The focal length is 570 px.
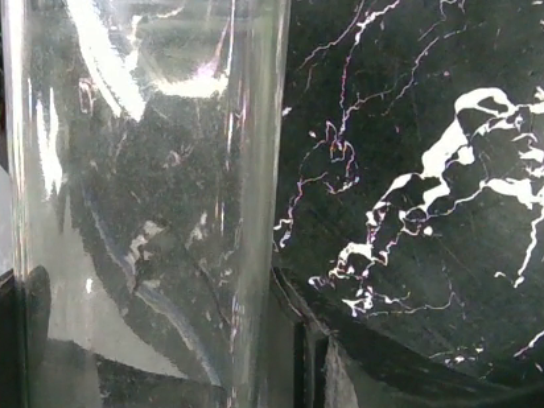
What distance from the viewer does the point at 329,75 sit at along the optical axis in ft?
0.903

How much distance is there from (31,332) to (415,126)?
0.647 feet

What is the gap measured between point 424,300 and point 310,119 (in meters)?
0.108

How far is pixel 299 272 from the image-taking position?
346 millimetres

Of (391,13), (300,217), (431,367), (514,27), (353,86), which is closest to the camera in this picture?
(431,367)

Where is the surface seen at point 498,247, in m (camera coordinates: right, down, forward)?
(0.098, 0.019, 0.269)

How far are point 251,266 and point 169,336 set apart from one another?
0.90 inches

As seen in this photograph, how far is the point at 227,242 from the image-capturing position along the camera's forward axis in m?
0.119

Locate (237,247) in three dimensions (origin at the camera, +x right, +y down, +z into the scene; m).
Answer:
(-0.008, 0.009, 0.120)

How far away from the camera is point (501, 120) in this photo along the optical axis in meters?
0.243

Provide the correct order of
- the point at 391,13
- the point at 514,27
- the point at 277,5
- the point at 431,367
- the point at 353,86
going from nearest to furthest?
the point at 431,367 < the point at 277,5 < the point at 514,27 < the point at 391,13 < the point at 353,86

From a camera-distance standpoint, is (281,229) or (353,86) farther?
(281,229)

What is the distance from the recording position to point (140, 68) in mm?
105

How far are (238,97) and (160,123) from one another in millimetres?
16

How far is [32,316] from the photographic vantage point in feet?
0.371

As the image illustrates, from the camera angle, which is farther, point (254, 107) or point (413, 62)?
point (413, 62)

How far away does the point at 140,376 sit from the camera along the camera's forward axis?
0.395 feet

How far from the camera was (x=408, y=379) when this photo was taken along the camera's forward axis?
7.5cm

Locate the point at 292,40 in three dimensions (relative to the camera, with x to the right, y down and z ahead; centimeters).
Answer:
(0.9, -7.8, 27.8)

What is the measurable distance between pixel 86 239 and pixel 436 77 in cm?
18.3

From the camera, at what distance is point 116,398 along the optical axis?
0.396 ft

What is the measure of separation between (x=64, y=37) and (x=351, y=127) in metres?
0.196
